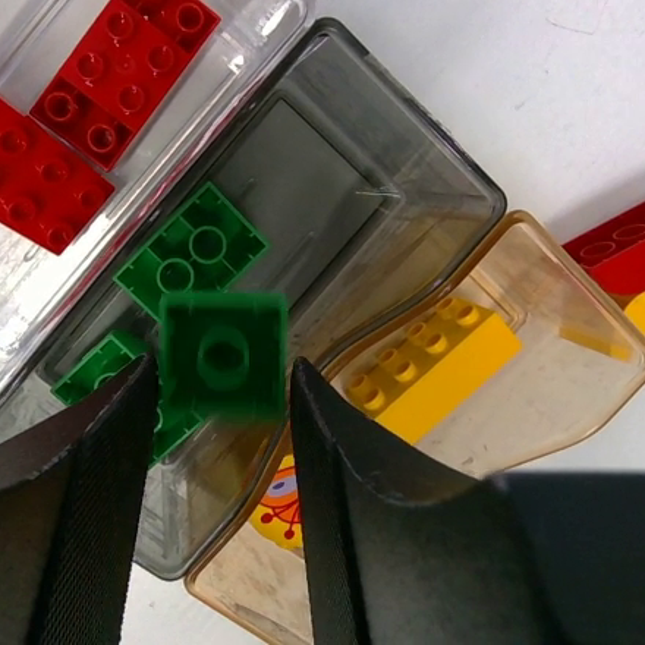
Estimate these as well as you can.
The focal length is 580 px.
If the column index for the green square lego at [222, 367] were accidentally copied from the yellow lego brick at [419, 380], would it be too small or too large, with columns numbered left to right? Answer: too large
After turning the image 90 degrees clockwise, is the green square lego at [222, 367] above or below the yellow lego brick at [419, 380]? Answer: above
